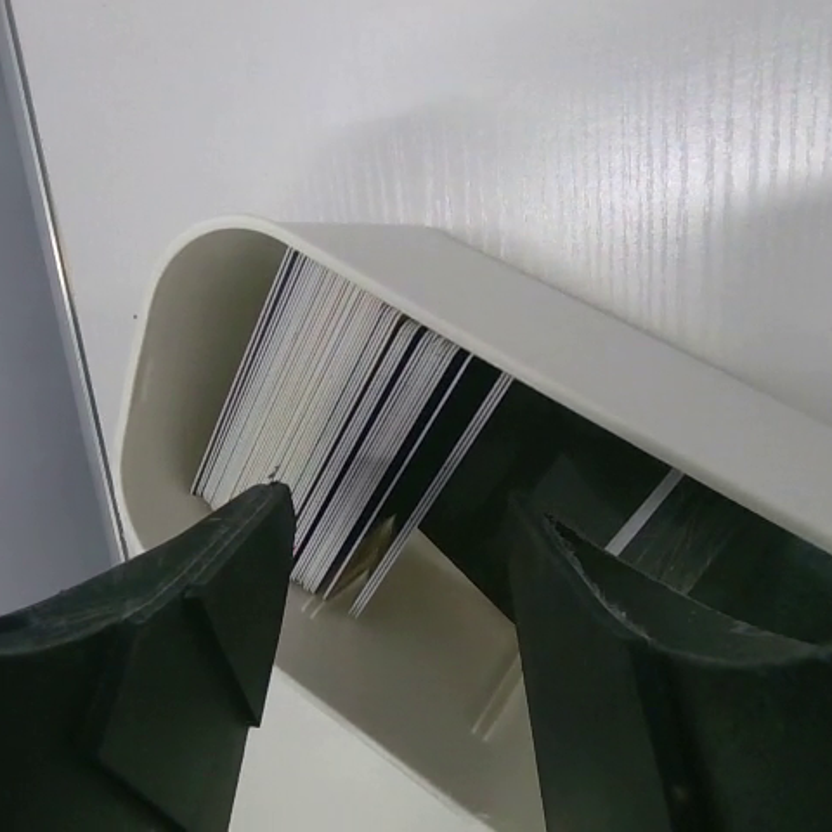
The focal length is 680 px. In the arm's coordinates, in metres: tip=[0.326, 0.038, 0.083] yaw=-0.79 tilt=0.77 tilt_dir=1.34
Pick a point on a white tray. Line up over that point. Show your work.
White tray: pixel (637, 390)
Where the gripper would land: (458, 454)
Offset right in the picture ≈ 0.047 m
Offset up in the picture ≈ 0.024 m
Picture right, in the arm's axes = (cos(yaw), sin(yaw)) = (cos(-0.79), sin(-0.79)) = (0.704, -0.710)
Picture up, in the arm's axes = (-sin(yaw), cos(yaw)) = (0.710, 0.704)
Move = offset right × picture right + offset up × picture up = 0.047 × (0.704, -0.710) + 0.024 × (0.710, 0.704) = (0.050, -0.016) m
Target = tip + move = (0.326, 0.038) + (0.050, -0.016) = (0.376, 0.022) m
Distance to move = √(0.050² + (-0.016)²) = 0.052 m
Lined up to begin with (within 0.02 m)? 0.052 ≥ 0.02, so no
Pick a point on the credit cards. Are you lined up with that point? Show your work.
Credit cards: pixel (342, 434)
Where the gripper would land: (458, 454)
Offset right in the picture ≈ -0.029 m
Offset up in the picture ≈ 0.005 m
Picture right, in the arm's axes = (cos(yaw), sin(yaw)) = (cos(-0.79), sin(-0.79)) = (0.704, -0.710)
Picture up, in the arm's axes = (-sin(yaw), cos(yaw)) = (0.710, 0.704)
Move = offset right × picture right + offset up × picture up = -0.029 × (0.704, -0.710) + 0.005 × (0.710, 0.704) = (-0.017, 0.024) m
Target = tip + move = (0.326, 0.038) + (-0.017, 0.024) = (0.309, 0.062) m
Distance to move = √((-0.017)² + 0.024²) = 0.029 m
Lined up (within 0.02 m)? 0.029 ≥ 0.02, so no
